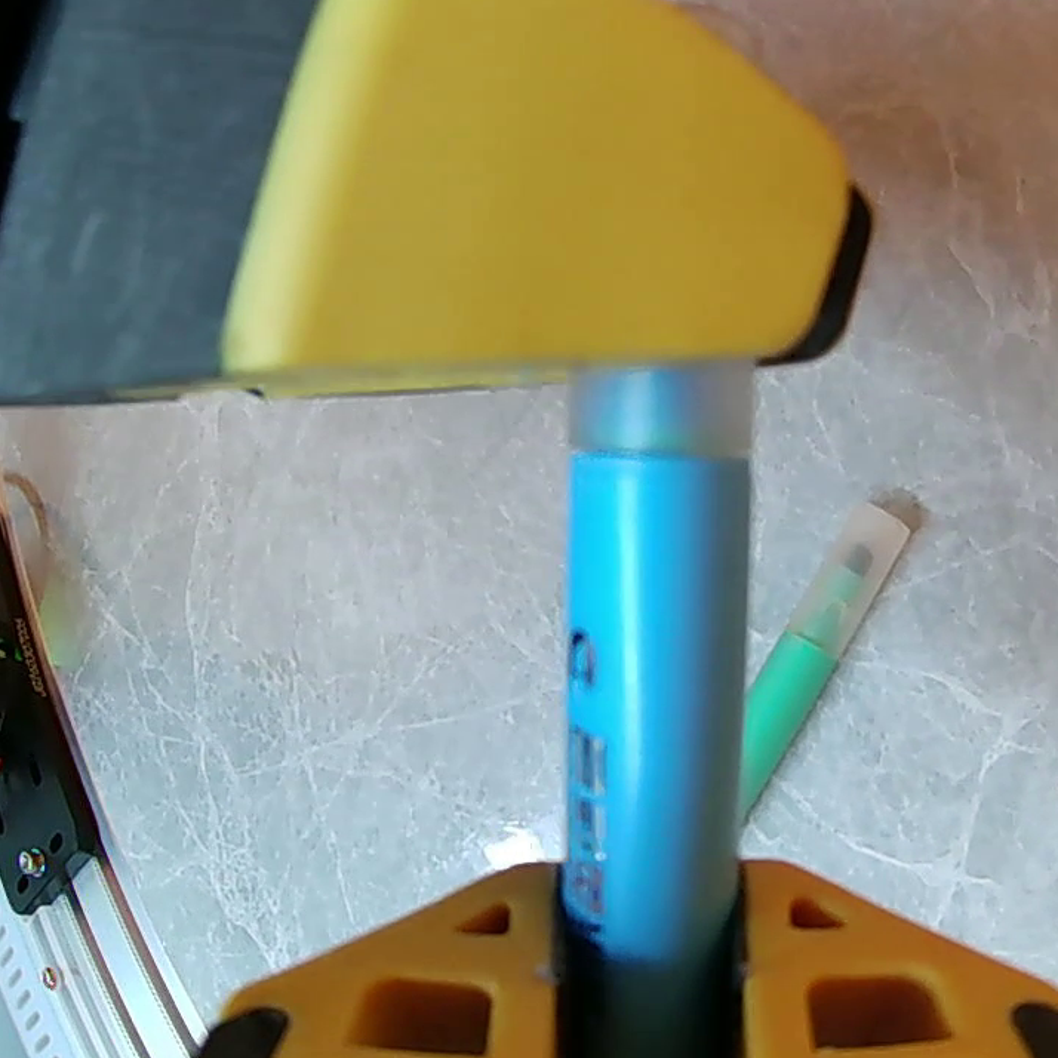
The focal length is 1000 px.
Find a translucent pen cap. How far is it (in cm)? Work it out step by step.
Location: (860, 562)
Edge pixels: (812, 643), (888, 513)
Size in pixels = sqrt((888 - 812)^2 + (643 - 513)^2) = 151 px
Real size: about 3.6 cm
Distance = focal length * real size / size in pixels = 1000 * 3.6 / 151 = 23.8 cm
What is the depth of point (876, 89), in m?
0.30
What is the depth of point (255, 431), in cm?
34.6
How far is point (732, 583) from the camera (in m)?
0.07
